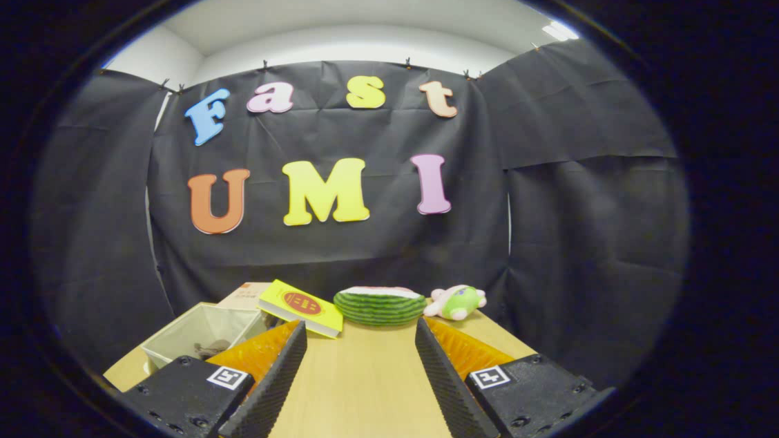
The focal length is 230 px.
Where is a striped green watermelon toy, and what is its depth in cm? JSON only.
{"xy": [380, 304], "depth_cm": 64.7}
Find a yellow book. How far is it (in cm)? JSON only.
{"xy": [300, 307], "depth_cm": 64.5}
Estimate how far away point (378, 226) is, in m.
0.973
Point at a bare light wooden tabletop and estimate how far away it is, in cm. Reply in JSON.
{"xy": [360, 396], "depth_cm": 36.8}
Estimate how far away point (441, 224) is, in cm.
100.7
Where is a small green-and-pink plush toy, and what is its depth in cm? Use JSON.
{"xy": [458, 302], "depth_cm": 63.3}
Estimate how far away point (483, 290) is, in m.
1.033
